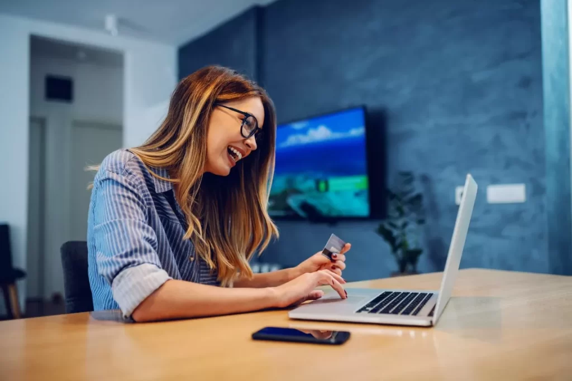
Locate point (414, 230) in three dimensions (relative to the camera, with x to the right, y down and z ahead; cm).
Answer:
(78, 24, 304)

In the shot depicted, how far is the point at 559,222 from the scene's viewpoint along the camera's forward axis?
7.32 ft

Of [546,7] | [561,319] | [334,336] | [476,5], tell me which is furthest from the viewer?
[476,5]

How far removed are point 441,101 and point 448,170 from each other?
0.41m

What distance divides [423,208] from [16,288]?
3.45 meters

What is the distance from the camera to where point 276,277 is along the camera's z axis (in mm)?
1404

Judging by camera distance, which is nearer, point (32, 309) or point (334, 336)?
point (334, 336)

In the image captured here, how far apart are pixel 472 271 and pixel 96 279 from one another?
1241 millimetres

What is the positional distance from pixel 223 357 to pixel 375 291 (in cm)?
62

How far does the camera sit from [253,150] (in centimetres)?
155

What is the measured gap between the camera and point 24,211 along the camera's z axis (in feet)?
15.1

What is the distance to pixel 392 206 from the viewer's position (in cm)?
317

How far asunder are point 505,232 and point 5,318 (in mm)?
4236

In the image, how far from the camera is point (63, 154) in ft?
19.4

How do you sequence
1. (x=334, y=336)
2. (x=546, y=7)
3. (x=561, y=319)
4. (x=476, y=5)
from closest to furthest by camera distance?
(x=334, y=336) → (x=561, y=319) → (x=546, y=7) → (x=476, y=5)

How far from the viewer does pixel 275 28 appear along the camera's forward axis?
4.30 metres

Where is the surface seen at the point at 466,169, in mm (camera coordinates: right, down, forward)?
(999, -114, 2756)

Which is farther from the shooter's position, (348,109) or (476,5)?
(348,109)

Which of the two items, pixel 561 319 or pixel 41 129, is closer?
pixel 561 319

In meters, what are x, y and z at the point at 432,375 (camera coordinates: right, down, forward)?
(0.17, 0.22, 0.59)

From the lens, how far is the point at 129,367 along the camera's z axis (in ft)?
2.06

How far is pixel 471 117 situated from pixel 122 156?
2.15m

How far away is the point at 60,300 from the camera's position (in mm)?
5652
